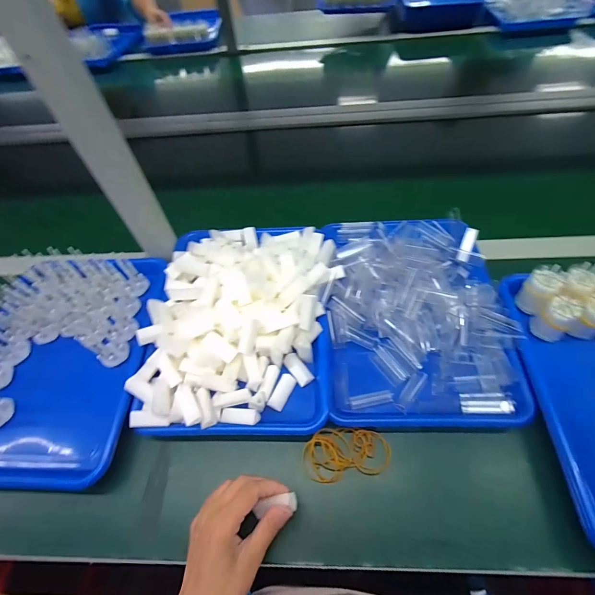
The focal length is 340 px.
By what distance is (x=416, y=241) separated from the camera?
1.673 feet

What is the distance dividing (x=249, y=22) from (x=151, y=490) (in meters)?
1.97

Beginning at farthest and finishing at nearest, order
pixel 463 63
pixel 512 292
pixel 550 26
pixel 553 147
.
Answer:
1. pixel 553 147
2. pixel 463 63
3. pixel 550 26
4. pixel 512 292

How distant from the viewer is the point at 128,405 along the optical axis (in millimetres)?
421

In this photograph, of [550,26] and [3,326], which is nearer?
[3,326]

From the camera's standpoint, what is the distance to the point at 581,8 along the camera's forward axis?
1.02 meters

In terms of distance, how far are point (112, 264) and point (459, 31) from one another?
4.405 feet

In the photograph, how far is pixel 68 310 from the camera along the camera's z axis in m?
0.51

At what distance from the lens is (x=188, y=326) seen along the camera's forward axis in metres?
0.45

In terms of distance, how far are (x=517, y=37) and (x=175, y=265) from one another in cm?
134.9

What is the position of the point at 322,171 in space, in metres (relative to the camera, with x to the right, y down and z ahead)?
(0.091, -0.455, 1.206)

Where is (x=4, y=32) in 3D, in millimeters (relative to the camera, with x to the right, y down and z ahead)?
(-265, -239, 302)

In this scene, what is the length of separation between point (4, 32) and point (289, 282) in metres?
0.37

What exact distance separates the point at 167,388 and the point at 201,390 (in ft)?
0.14

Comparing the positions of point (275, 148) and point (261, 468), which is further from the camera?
point (275, 148)

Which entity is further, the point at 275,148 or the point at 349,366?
the point at 275,148

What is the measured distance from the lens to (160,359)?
43.2cm

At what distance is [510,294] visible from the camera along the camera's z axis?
0.47 m

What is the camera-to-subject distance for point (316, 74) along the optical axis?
1242 mm

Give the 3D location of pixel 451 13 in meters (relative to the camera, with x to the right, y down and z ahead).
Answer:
(0.504, -0.932, 1.099)

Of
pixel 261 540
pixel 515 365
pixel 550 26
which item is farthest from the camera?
pixel 550 26

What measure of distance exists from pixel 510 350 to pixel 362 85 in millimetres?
1235

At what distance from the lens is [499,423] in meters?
0.39
